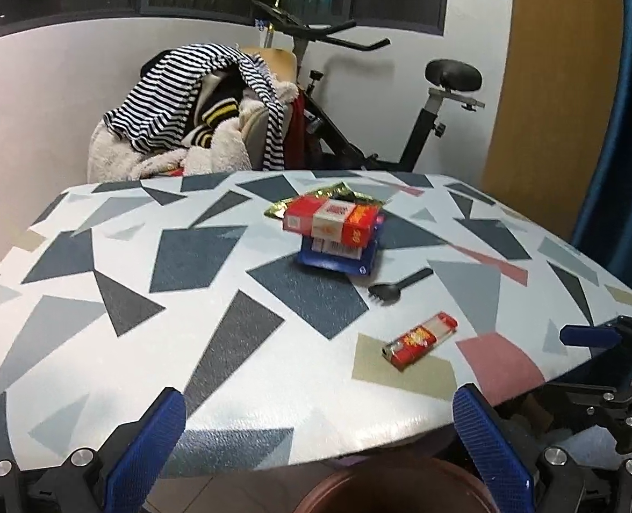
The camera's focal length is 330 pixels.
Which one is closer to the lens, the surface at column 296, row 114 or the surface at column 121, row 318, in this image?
The surface at column 121, row 318.
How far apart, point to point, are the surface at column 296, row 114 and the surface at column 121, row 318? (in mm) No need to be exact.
939 millimeters.
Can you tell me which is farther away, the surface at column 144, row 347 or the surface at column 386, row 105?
The surface at column 386, row 105.
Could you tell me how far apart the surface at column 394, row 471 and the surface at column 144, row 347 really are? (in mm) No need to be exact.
307 millimeters.
